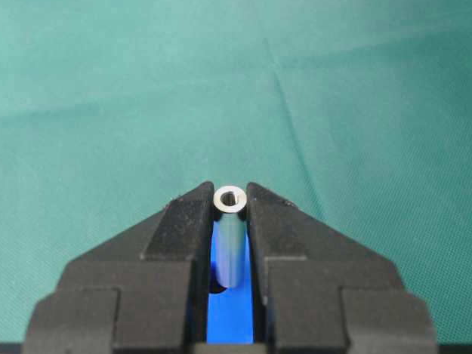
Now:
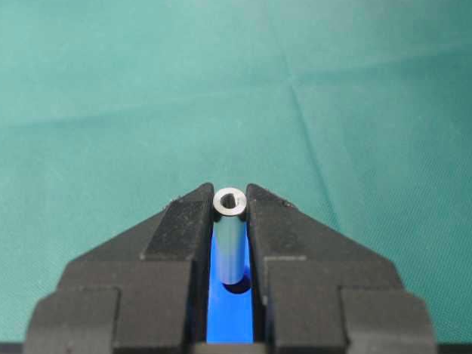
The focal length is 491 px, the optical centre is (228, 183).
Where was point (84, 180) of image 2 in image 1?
[58, 175]
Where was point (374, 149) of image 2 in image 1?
[360, 136]
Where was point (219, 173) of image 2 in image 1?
[199, 166]
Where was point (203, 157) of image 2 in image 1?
[183, 148]
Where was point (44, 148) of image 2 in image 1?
[16, 142]
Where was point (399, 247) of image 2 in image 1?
[387, 238]
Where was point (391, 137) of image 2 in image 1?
[378, 124]
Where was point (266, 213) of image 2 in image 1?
on the gripper
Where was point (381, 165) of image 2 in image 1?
[368, 153]
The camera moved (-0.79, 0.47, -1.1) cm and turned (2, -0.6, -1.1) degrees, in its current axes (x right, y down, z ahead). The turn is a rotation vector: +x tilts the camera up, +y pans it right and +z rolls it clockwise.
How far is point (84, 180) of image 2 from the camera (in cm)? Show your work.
Match in image 1: (58, 175)
Lens distortion: small
With the camera's turn undone = (58, 175) rotated by (-2, 0.6, 1.1) degrees = (64, 189)
Disparity in x = 64 - 84 = -20 px
Pixels from centre = 64 - 228 = -164 px
Depth = (focal length * move right - pixels from centre * move ahead) / disparity = (491 * (-0.79) - (-164) * (-1.1)) / (-20) = (-387.89 - 180.4) / (-20) = -568.29 / (-20) = 28.4 cm
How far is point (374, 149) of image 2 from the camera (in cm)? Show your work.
Match in image 1: (360, 136)
Lens distortion: small
With the camera's turn undone = (360, 136) rotated by (-2, 0.6, 1.1) degrees = (366, 156)
Disparity in x = 366 - 374 = -8 px, too small to triangulate
Estimated depth ~ 29.1 cm
